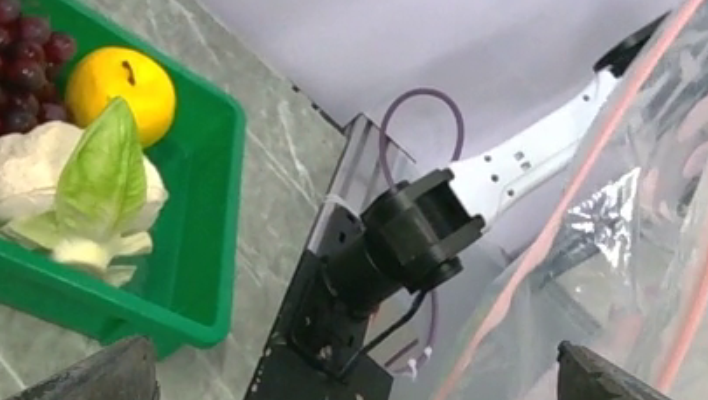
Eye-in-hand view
Of the two, point 83,378 and point 523,182, which one is farther back?
point 523,182
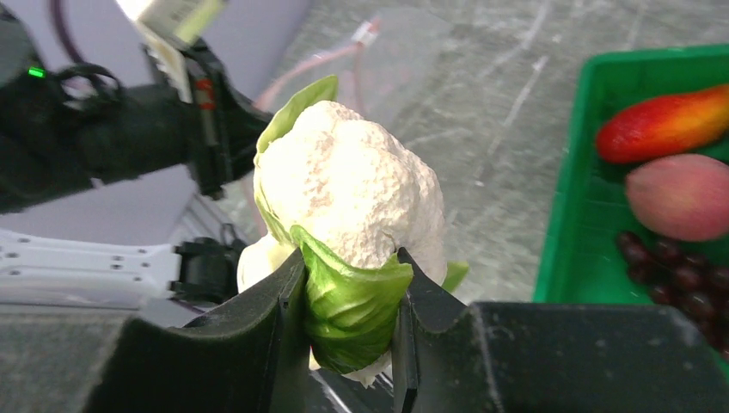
Of the two, point 559,133 and point 687,120, which one is farther back?
point 559,133
